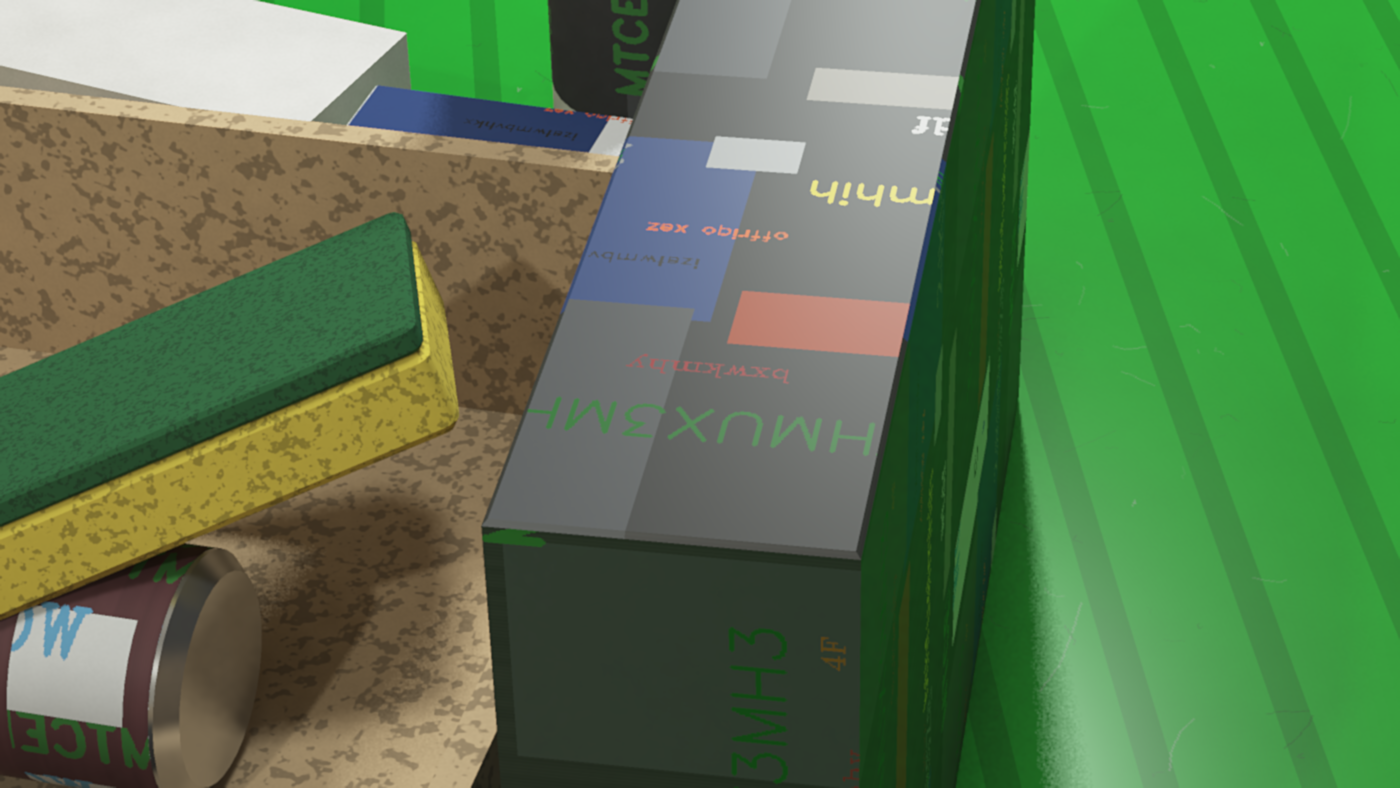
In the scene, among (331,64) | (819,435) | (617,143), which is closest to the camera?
(819,435)

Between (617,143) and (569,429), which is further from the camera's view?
(617,143)

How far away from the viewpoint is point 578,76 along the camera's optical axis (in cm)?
83.1

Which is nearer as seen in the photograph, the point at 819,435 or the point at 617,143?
the point at 819,435

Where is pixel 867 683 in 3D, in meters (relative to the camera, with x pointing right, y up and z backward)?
(0.024, -0.042, -0.472)

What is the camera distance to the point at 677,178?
0.530 m

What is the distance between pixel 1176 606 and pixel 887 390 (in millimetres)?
269

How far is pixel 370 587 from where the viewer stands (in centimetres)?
73.9

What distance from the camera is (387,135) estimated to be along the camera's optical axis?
76.2 cm

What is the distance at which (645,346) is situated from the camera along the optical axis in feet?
1.609

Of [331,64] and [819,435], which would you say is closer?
[819,435]

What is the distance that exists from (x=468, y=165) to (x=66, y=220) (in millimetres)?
108

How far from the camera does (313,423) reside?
25.40 inches

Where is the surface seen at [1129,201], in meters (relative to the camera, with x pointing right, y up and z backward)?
(0.115, 0.051, -0.872)

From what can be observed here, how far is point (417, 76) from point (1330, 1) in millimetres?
268

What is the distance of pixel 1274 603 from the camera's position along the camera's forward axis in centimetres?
73.2

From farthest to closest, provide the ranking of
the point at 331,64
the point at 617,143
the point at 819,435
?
the point at 331,64 > the point at 617,143 > the point at 819,435

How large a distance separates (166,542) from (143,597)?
13 millimetres

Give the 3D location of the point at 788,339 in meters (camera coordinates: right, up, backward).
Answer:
(0.013, 0.008, -0.491)

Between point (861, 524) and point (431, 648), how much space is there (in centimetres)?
28.2

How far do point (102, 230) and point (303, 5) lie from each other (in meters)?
0.197

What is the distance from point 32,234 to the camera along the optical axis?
31.45 inches

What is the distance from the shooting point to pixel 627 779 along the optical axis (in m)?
0.479
